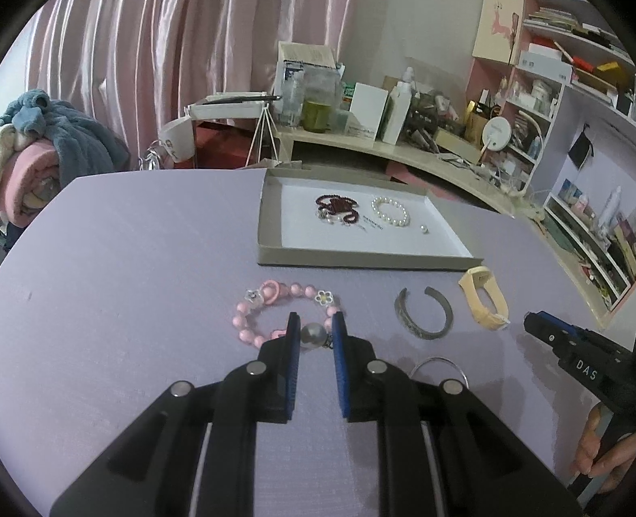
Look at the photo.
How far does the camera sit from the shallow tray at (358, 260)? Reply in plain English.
It's 10.4 in away.
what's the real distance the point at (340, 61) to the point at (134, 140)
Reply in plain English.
Somewhere around 36.8 in.
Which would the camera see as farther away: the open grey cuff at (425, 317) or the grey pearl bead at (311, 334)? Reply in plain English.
It's the open grey cuff.
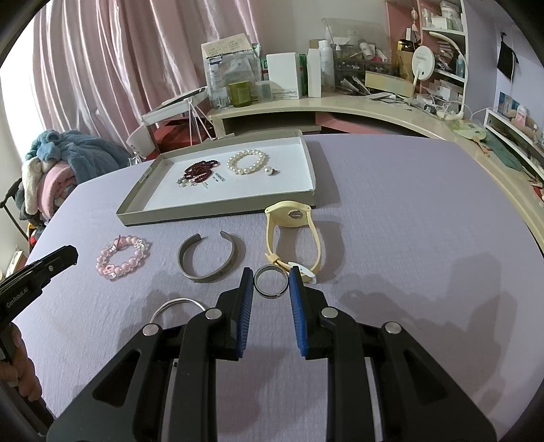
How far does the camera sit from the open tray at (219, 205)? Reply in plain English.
It's 9.7 in away.
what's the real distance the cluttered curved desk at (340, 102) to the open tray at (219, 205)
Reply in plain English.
Somewhere around 24.9 in.
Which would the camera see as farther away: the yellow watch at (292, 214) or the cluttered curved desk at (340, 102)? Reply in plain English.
It's the cluttered curved desk.
